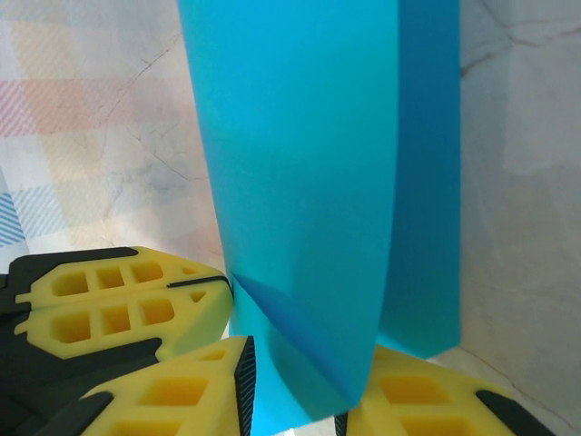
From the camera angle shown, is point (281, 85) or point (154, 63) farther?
point (154, 63)

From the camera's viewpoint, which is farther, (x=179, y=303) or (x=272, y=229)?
(x=179, y=303)

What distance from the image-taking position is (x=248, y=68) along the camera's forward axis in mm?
88

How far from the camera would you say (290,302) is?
90 millimetres

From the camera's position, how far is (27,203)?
1.510 ft

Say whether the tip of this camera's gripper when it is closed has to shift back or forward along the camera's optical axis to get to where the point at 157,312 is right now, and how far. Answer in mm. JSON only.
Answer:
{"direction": "forward", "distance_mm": 27}

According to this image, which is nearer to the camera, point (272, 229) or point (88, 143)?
point (272, 229)

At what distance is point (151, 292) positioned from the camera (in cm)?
12.1

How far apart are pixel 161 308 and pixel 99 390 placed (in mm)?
57

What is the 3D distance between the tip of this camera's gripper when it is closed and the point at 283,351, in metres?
0.005

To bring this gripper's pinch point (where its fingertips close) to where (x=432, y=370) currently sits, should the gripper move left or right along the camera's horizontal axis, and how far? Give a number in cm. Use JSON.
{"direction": "right", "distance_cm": 2.7}

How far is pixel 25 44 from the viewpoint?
265 mm

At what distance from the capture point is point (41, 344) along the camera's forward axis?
96 millimetres

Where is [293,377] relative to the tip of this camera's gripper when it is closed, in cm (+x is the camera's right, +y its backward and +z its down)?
(0.0, -0.1, 0.7)

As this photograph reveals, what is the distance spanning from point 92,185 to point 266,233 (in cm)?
20.2

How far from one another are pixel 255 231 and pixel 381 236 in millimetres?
50

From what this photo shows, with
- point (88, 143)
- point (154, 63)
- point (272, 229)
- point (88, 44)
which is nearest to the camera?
point (272, 229)

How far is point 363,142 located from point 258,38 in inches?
1.60

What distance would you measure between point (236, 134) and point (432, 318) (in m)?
0.070

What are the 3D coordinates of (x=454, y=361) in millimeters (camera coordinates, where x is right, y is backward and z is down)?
(42, -88, 35)

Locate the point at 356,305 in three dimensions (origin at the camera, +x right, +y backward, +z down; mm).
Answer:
(13, -66, 16)

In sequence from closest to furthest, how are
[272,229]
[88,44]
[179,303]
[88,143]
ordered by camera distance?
[272,229]
[179,303]
[88,44]
[88,143]

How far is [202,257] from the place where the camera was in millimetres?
164

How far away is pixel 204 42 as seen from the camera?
0.108 metres

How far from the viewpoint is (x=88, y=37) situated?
18.5 centimetres

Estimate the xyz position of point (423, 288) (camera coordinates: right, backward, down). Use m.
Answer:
(0.032, -0.083, 0.016)

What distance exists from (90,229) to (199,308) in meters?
0.209
